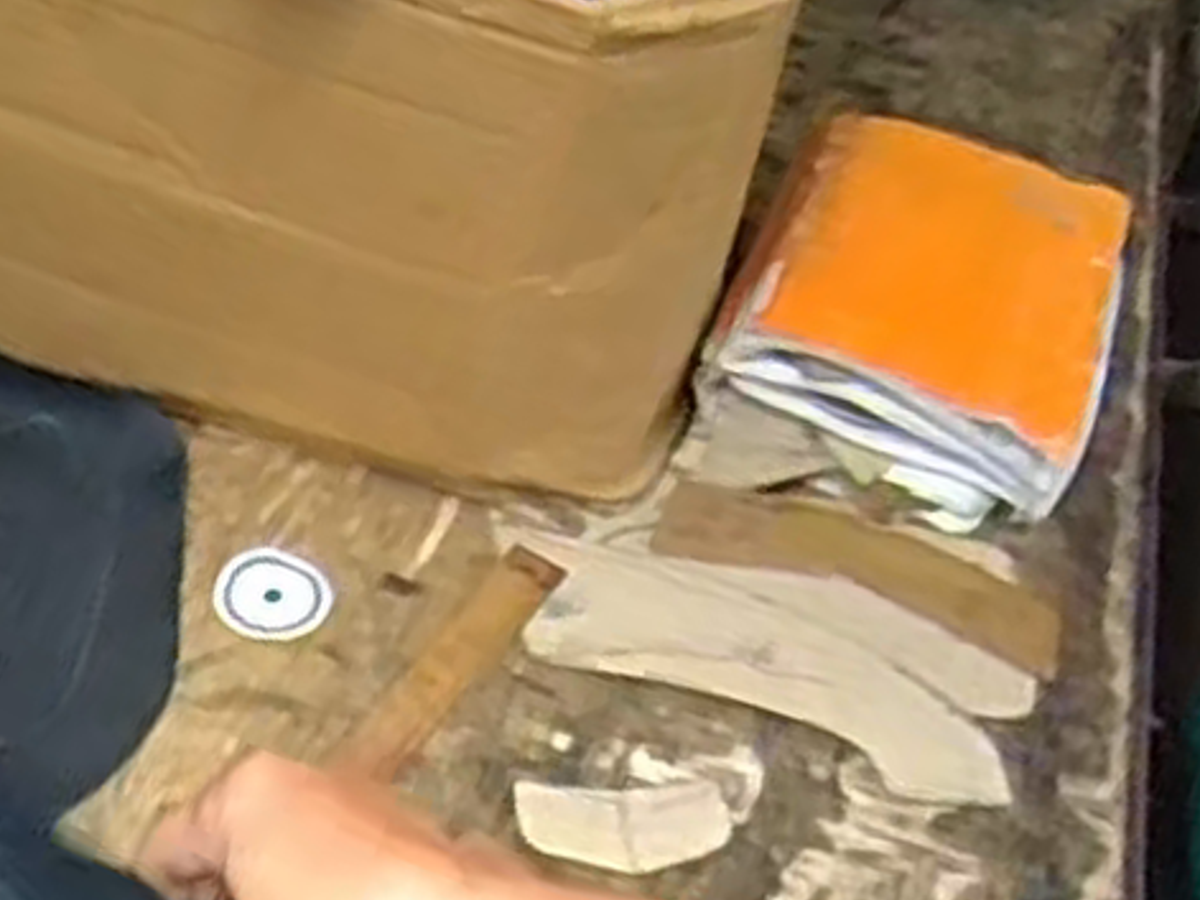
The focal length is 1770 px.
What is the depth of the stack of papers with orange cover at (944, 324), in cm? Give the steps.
Endpoints: (737, 274), (1099, 409)
True size: about 15.8 cm
Size in pixels = sqrt((1099 - 737)^2 + (409 - 274)^2) = 386 px
Depth = focal length * true size / size in pixels = 1770 * 15.8 / 386 = 72.5 cm
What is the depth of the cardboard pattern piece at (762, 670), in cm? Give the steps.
Endpoints: (516, 545), (978, 724)
True size: about 17.1 cm
Size in pixels = sqrt((978 - 516)^2 + (724 - 545)^2) = 495 px
Depth = focal length * true size / size in pixels = 1770 * 17.1 / 495 = 61.1 cm
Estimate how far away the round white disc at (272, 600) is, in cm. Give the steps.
Endpoints: (211, 595), (334, 596)
True size: about 4.3 cm
Size in pixels = sqrt((334 - 211)^2 + (596 - 595)^2) = 123 px
Depth = focal length * true size / size in pixels = 1770 * 4.3 / 123 = 61.9 cm
